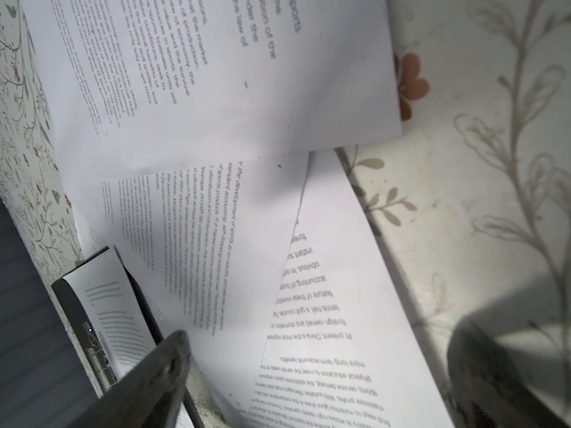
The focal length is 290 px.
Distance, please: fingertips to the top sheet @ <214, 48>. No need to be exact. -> approximately 0.11 metres
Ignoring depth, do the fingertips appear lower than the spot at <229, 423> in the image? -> no
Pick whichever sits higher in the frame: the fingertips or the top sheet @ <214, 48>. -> the top sheet @ <214, 48>
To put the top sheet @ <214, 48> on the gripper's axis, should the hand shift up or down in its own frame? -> up
